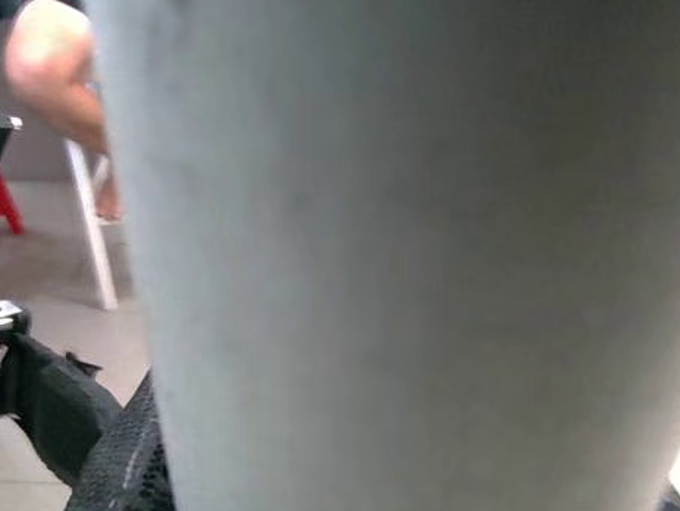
The leg at (411, 243): less than 10 cm from camera?
yes
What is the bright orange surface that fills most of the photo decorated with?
The surface filling most of the photo is plain grey, not bright orange, and has no decoration.
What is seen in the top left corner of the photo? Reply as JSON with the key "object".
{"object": "a person's bare, bent leg"}
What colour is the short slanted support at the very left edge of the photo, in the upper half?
It is red.
